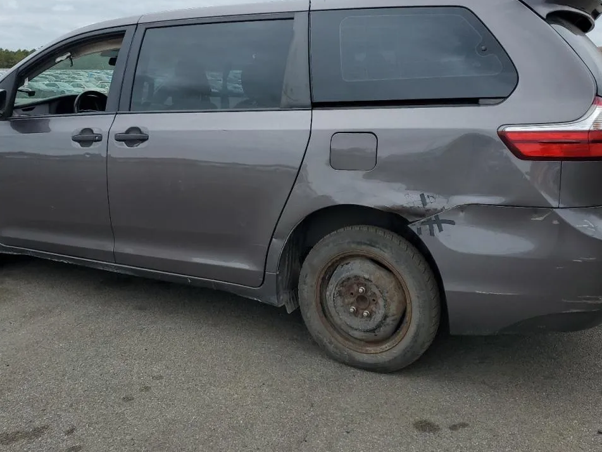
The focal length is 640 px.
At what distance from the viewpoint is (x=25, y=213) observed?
4086 mm

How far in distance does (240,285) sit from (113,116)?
1256mm

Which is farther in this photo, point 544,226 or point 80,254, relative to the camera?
point 80,254

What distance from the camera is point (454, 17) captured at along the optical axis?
116 inches

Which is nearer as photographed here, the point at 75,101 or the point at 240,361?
the point at 240,361

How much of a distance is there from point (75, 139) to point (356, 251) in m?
1.86

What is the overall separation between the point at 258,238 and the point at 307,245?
282mm

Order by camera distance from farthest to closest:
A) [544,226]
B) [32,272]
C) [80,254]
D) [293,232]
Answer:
[32,272] → [80,254] → [293,232] → [544,226]

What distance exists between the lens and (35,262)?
494 centimetres

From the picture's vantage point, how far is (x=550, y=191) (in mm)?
2660

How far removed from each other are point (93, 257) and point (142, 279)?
2.25 ft

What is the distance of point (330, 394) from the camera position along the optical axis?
2972mm

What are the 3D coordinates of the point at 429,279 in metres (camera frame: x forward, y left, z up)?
(2.98, -0.59, -0.25)

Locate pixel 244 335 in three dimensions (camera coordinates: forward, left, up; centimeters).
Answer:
(362, 32, -61)

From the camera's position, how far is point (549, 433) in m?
2.65

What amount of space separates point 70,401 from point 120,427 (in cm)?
34

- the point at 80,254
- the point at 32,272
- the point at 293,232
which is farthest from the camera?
the point at 32,272

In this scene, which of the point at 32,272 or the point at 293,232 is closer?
the point at 293,232

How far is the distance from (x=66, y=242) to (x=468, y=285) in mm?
2482

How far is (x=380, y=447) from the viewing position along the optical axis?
2.56 m

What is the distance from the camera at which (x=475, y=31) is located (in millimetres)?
2875

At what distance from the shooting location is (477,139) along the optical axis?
2.75 meters

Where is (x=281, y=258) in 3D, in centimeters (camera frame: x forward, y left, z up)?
(328, 10, -16)
